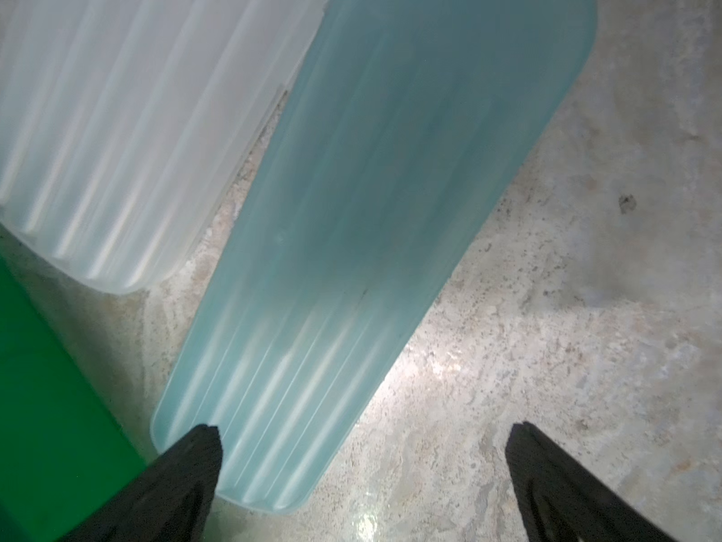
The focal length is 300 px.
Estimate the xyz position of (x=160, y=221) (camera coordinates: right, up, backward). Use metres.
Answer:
(-0.081, 0.019, -0.120)

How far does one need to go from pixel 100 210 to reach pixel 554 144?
0.578 feet

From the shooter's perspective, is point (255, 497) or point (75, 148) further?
point (255, 497)

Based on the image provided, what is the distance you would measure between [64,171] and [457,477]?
0.688 ft

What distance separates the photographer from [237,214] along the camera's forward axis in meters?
0.12

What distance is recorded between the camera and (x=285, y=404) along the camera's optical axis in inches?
5.46

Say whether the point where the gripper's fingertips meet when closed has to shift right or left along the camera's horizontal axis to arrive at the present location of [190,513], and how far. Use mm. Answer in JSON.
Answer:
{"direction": "left", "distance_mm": 45}

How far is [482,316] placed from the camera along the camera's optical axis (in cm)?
12.8

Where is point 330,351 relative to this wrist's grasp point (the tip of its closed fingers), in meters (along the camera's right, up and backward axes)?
(-0.011, 0.017, -0.037)

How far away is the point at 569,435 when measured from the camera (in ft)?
0.46

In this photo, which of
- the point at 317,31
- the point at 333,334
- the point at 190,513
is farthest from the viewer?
the point at 333,334

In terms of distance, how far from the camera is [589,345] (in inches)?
5.14

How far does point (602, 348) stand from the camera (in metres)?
0.13

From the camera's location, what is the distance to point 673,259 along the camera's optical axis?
122 millimetres

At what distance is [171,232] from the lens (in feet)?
0.40

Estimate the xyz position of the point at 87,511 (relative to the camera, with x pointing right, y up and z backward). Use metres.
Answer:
(-0.109, -0.089, -0.118)

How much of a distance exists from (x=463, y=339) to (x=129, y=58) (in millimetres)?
163

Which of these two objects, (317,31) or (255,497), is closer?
(317,31)

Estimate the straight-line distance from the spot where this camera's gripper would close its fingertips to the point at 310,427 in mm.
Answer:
54

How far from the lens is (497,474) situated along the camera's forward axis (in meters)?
0.15

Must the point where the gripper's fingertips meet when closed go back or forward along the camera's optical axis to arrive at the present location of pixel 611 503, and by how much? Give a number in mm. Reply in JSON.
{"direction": "back", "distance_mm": 29}

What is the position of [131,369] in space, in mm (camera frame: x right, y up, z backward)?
(-108, -43, -139)

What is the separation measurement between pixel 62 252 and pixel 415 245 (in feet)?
0.47

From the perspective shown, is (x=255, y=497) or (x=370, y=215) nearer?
(x=370, y=215)

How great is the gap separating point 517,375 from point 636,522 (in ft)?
0.24

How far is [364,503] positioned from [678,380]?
0.15 m

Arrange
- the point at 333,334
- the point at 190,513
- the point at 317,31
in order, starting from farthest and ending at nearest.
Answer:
the point at 333,334, the point at 317,31, the point at 190,513
